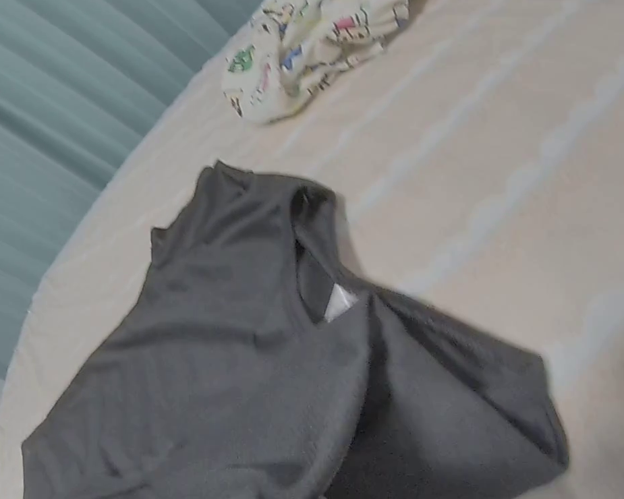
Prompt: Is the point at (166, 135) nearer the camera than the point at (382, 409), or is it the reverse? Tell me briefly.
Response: The point at (382, 409) is in front.

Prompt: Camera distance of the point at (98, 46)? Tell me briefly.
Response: It's about 119.4 cm away.

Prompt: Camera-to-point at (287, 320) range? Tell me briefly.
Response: 20.8 cm, roughly.

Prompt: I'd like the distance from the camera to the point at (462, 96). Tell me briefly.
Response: Looks like 23.7 cm.

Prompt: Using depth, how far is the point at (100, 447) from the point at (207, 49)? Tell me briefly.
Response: It comes to 155.4 cm.

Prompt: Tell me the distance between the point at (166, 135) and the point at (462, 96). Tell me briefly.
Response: Around 78.9 cm.

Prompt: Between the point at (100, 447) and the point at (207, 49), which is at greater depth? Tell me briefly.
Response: Looks like the point at (207, 49).

